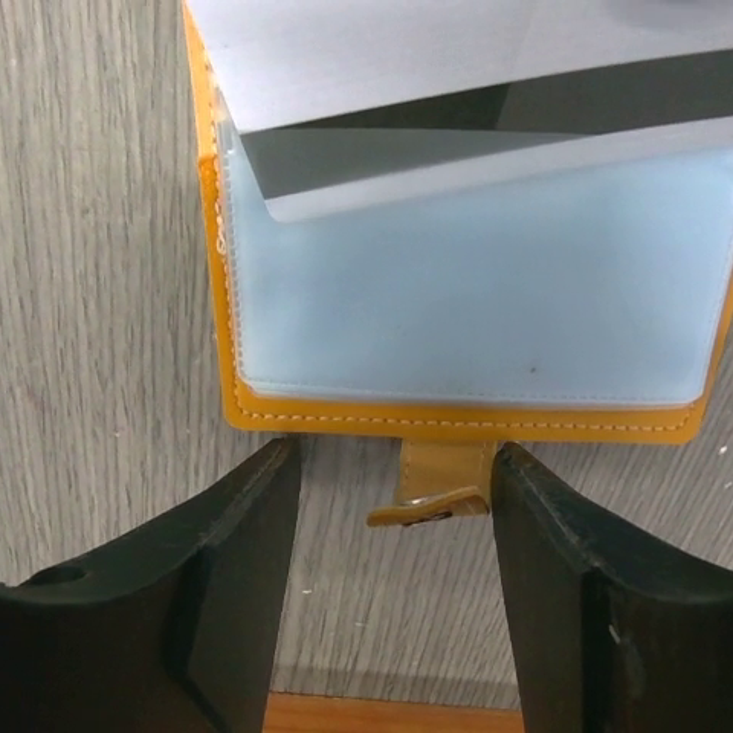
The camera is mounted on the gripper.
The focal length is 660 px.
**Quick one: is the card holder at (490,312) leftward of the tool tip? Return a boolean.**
false

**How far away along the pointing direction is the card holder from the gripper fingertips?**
0.9 centimetres

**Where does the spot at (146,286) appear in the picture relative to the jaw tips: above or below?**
above

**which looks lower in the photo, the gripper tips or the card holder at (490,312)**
the gripper tips

